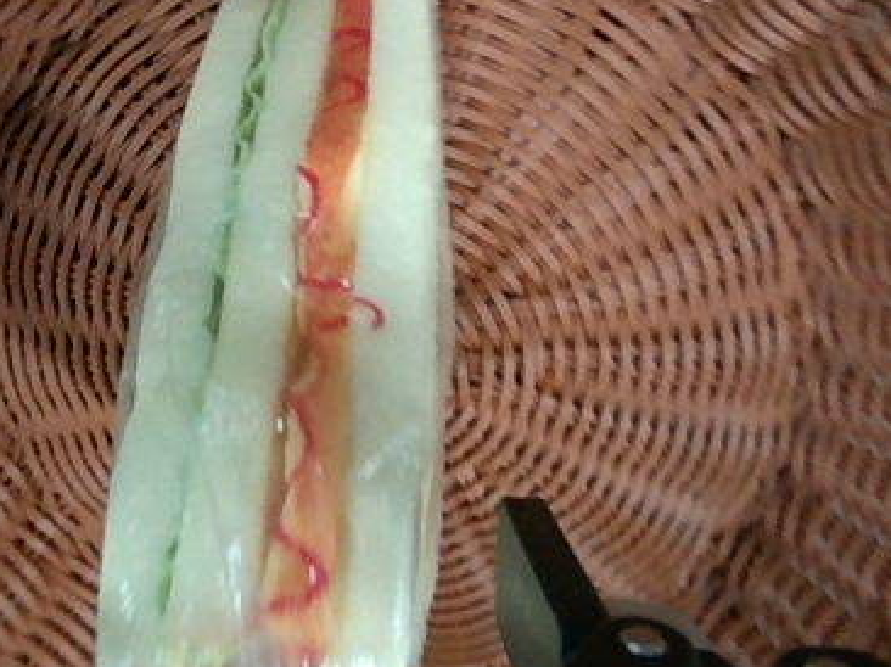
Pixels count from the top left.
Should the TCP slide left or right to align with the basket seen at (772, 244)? Right.
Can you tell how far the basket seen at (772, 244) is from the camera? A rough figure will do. 22 centimeters.
